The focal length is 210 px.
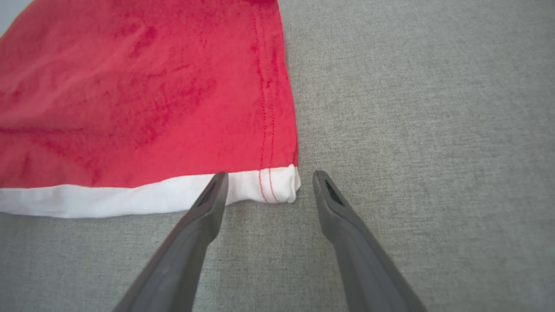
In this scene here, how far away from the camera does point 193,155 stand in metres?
0.131

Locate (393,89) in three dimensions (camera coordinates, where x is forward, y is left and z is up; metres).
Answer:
(0.127, -0.071, 0.051)

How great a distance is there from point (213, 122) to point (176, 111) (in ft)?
0.092

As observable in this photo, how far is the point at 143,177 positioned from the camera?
0.135 metres

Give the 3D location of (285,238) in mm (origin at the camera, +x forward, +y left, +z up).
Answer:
(107, -4, -33)

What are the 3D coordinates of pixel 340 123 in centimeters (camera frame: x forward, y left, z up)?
(12.5, -3.7, 2.9)

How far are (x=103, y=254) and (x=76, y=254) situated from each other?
0.024 m

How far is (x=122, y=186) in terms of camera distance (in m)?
0.136

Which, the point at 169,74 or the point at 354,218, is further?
the point at 169,74

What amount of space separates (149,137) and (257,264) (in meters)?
0.110

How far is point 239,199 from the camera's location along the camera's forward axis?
4.61 inches

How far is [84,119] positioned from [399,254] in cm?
19.2

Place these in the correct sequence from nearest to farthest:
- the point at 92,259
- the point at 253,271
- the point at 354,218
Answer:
the point at 354,218, the point at 253,271, the point at 92,259

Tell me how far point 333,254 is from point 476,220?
65 millimetres

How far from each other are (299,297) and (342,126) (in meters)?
0.093

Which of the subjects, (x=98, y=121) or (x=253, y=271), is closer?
(x=253, y=271)

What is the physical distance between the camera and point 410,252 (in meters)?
0.092

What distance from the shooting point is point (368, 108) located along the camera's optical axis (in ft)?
0.410

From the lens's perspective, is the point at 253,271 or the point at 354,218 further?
the point at 253,271

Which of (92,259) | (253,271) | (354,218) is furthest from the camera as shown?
(92,259)

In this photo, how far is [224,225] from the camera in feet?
0.381

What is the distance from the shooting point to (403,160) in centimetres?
10.8

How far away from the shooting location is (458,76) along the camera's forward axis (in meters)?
0.120
